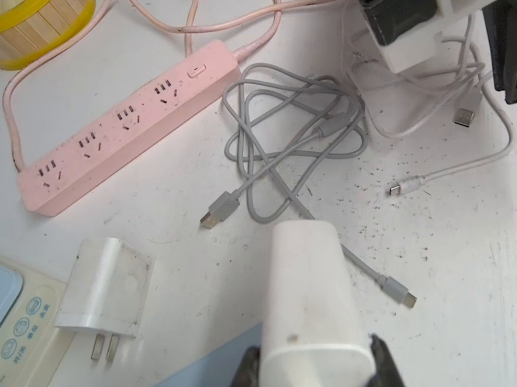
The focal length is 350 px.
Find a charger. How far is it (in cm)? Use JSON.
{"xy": [110, 274], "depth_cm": 24.4}
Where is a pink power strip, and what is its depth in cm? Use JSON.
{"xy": [79, 164], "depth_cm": 32.9}
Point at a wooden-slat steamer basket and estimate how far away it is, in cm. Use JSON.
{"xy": [12, 38], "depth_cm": 44.2}
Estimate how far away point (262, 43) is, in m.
0.393
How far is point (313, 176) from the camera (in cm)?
30.3
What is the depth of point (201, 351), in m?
0.253
